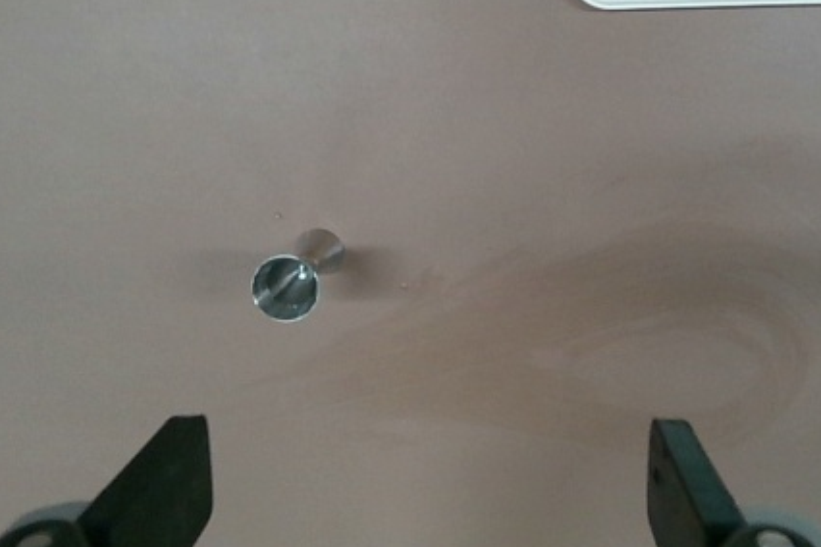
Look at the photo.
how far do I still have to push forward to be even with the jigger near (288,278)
That'd be 360 millimetres.
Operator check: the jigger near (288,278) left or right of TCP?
Pretty sure it's left.
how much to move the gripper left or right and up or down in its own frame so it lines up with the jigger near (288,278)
Go 123 millimetres to the left and 38 millimetres down.
